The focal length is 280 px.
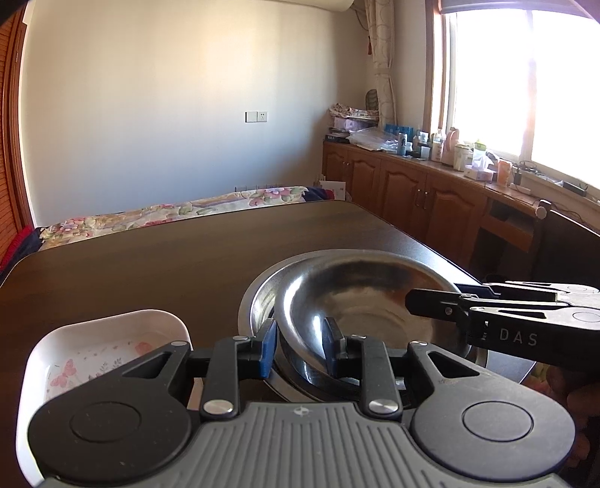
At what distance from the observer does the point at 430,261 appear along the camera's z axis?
0.369m

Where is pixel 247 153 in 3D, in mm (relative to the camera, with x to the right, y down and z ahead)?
(-425, -831, 2027)

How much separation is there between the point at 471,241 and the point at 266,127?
1.665 m

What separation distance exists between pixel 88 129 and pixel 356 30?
7.619 feet

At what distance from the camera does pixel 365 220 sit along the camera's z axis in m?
0.485

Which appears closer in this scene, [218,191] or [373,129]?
[373,129]

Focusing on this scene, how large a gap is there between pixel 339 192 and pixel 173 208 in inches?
50.43

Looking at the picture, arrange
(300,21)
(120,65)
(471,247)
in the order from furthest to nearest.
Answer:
(300,21), (120,65), (471,247)

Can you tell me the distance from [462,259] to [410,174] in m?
0.567

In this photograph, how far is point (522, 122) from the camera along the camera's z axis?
1.099 meters

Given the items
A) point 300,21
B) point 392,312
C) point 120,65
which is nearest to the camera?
point 392,312

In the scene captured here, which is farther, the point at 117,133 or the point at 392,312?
the point at 117,133

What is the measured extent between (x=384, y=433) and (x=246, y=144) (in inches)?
86.59

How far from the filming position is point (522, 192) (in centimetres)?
106.8

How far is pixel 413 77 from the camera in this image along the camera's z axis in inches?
63.48

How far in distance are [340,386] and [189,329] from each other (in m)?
0.169

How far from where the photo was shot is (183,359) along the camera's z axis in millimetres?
84

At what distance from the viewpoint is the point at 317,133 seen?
7.153 feet

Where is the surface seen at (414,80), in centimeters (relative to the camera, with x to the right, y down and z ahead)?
(81.9, -132.6, 161.8)

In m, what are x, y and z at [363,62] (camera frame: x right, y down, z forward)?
(0.546, -1.770, 2.000)

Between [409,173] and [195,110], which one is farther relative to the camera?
[195,110]

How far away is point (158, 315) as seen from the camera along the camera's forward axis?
0.201 meters

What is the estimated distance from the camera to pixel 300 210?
513mm
